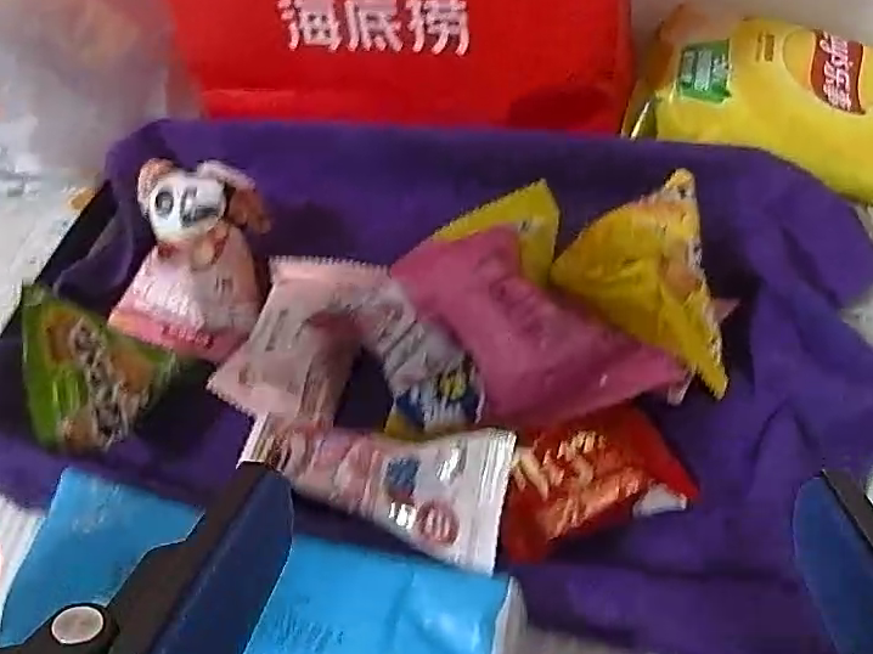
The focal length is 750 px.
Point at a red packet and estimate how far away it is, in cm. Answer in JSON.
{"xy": [590, 483], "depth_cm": 23.7}
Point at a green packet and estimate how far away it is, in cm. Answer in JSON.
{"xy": [89, 371], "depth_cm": 23.7}
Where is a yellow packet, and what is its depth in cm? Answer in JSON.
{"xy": [649, 276], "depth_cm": 23.1}
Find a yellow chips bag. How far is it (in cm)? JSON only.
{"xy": [807, 91], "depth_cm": 35.0}
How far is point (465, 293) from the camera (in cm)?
23.8
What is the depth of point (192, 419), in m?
0.279
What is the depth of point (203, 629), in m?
0.075
